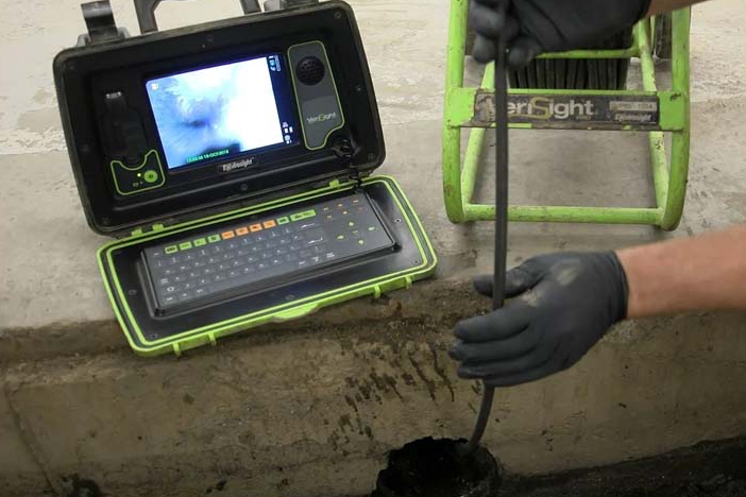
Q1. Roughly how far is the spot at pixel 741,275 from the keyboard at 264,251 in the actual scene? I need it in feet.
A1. 1.8 ft.

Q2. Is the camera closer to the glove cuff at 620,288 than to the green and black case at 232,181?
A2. Yes.

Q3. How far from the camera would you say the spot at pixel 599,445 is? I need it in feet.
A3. 5.6 ft.

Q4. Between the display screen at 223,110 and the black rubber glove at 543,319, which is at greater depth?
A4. The display screen.

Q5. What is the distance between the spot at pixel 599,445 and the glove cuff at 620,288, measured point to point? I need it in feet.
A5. 1.5 ft.

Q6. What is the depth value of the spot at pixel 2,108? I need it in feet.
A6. 6.1 ft.

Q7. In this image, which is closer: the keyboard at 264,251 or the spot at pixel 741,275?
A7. The spot at pixel 741,275.

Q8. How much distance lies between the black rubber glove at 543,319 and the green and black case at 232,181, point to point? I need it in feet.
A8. 1.5 ft.

